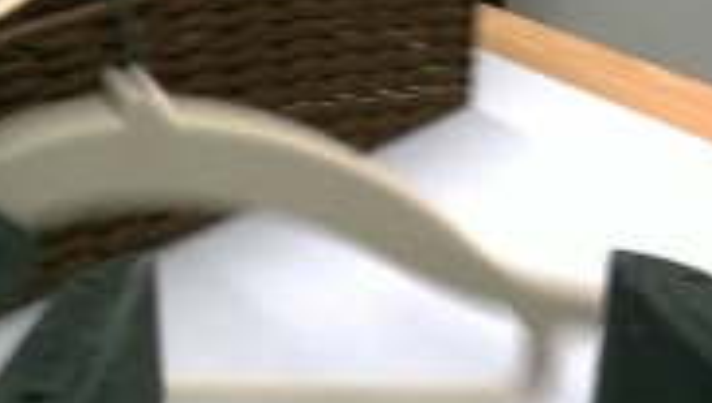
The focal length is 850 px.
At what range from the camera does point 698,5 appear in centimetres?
152.5

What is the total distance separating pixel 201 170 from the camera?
0.562ft

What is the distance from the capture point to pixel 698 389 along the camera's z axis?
8.3 centimetres

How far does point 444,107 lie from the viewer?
19.61 inches

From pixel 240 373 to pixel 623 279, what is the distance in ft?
0.85

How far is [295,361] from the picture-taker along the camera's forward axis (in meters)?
0.34

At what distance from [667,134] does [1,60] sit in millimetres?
345

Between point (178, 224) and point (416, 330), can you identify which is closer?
point (416, 330)

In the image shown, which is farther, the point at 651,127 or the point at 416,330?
the point at 651,127

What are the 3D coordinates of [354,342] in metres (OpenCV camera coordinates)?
(-0.001, 0.059, 0.352)

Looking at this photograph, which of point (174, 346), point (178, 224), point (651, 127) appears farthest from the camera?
point (651, 127)

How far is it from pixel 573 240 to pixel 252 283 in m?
0.15

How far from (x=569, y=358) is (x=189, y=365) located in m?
0.15

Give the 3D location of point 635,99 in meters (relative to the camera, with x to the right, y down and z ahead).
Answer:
(0.176, -0.063, 0.554)

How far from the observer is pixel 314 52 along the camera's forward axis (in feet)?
1.38

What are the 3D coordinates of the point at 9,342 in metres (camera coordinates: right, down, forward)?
(-0.151, 0.061, 0.358)

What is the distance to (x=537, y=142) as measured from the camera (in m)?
0.48

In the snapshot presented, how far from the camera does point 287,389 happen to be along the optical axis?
329 mm

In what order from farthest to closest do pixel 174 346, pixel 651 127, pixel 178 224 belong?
pixel 651 127, pixel 178 224, pixel 174 346

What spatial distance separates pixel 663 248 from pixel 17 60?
11.48 inches

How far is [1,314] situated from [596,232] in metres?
0.28

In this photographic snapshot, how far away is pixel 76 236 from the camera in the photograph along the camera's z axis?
373 millimetres
